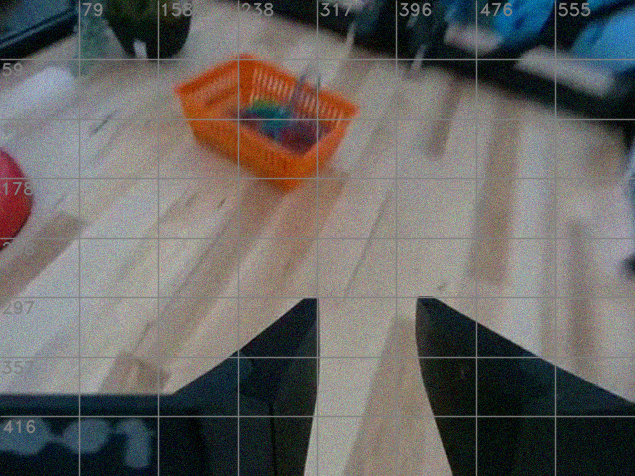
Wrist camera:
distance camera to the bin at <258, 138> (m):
0.389
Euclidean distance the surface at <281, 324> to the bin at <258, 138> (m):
0.322
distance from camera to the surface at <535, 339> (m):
0.353
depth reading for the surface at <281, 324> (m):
0.089
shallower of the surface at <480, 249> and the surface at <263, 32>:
surface at <480, 249>
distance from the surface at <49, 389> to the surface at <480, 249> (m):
0.368
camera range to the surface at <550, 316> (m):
0.371
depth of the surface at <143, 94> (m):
0.495
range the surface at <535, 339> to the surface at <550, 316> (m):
0.034
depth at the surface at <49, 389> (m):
0.280
